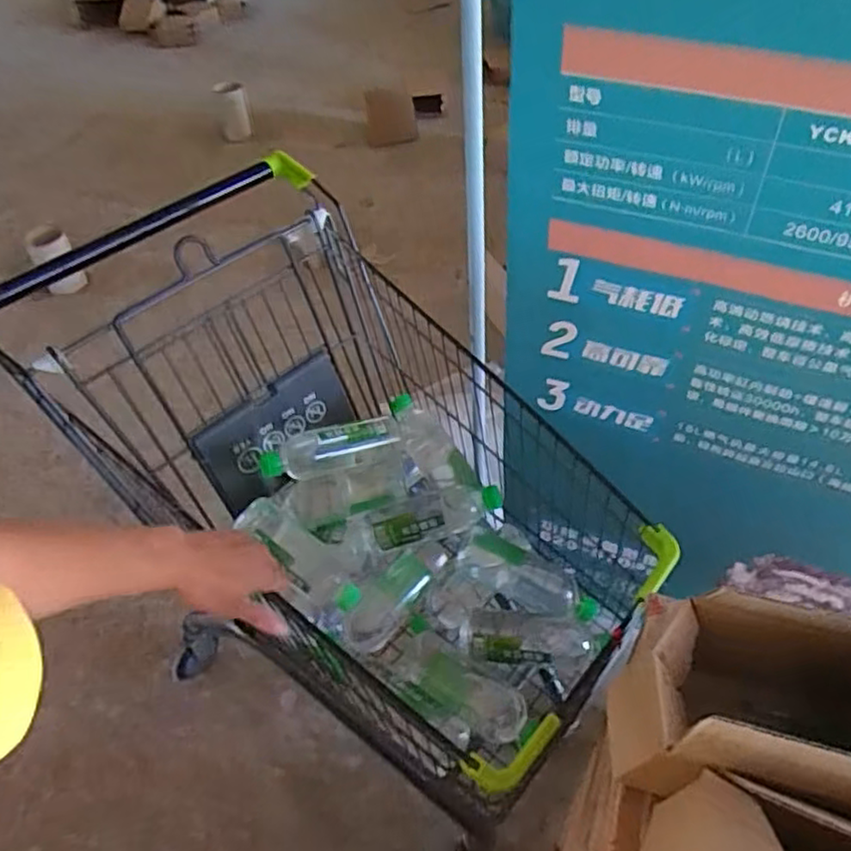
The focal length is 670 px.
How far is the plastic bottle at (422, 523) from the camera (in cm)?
88.1
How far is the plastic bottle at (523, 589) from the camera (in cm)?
86.1
